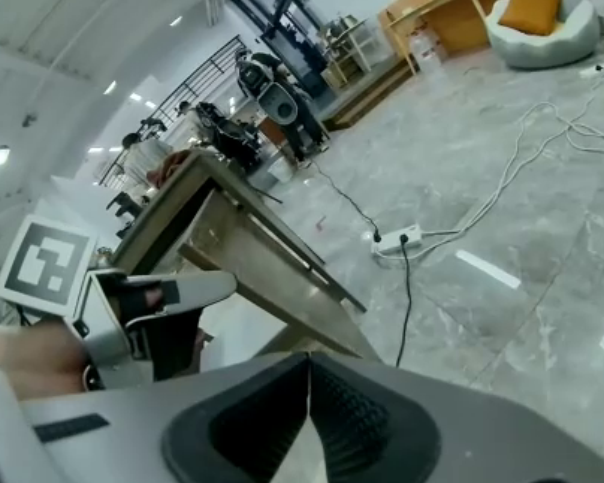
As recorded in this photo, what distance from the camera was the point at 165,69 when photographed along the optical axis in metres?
4.490

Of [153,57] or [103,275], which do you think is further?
[153,57]

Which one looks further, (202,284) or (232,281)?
(232,281)

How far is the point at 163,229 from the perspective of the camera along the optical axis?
0.523 meters

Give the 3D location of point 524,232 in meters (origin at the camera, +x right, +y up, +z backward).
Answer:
(0.716, 0.032, -0.546)

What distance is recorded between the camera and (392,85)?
8.149 feet

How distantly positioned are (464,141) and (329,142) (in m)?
1.893

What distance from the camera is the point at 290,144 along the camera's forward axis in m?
2.680

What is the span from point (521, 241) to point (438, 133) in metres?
0.992

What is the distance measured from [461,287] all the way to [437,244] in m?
0.212

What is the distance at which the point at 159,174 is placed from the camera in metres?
0.521

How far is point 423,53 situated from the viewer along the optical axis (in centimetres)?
201.0

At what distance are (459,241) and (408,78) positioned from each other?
2875 mm

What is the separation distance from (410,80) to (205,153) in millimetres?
3054

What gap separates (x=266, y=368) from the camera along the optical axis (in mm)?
90

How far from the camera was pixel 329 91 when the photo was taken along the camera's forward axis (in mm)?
4169

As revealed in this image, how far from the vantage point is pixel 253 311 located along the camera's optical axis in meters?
0.945

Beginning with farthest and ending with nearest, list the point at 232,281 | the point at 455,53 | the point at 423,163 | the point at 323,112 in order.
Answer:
1. the point at 323,112
2. the point at 455,53
3. the point at 423,163
4. the point at 232,281

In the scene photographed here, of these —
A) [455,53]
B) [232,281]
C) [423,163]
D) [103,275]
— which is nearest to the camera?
[103,275]

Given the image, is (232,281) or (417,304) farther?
(417,304)

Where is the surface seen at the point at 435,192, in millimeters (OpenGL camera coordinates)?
(630, 236, -957)

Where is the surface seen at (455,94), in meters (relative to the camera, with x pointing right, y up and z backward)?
(1.200, 1.176, -1.394)

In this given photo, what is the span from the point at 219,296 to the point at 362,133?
2.363 m
